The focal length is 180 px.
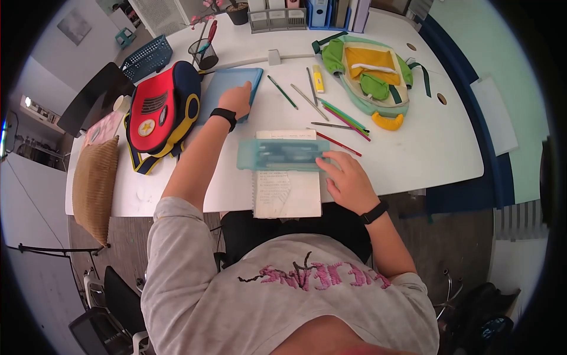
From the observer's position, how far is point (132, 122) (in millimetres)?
421

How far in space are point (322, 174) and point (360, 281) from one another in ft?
0.817

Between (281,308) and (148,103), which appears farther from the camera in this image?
(148,103)

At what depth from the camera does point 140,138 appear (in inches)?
16.67

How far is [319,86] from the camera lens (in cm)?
49.2

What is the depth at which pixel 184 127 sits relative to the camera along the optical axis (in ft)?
1.550

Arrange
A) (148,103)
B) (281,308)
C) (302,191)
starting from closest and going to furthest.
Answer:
(281,308) → (302,191) → (148,103)

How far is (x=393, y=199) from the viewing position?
1153mm

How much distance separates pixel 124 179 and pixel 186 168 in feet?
1.536

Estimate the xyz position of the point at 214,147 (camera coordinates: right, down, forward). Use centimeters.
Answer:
(-12.9, -7.1, 35.7)

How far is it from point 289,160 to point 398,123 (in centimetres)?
35.5

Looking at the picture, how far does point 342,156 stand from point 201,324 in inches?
14.73

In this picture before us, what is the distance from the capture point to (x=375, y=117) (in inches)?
17.60

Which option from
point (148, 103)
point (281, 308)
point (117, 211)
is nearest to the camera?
point (281, 308)

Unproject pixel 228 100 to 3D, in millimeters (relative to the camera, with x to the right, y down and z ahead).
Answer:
(-124, -208, 420)

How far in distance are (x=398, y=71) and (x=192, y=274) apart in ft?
2.570

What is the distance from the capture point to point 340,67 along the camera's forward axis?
456 mm

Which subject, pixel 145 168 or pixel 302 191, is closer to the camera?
pixel 302 191

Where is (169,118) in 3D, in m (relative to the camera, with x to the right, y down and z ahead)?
(-0.289, -0.171, 0.404)

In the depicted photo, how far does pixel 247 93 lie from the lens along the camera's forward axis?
0.436 m

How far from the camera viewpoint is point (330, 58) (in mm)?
457

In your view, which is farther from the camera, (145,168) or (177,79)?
(145,168)

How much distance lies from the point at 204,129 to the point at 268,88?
0.892 ft
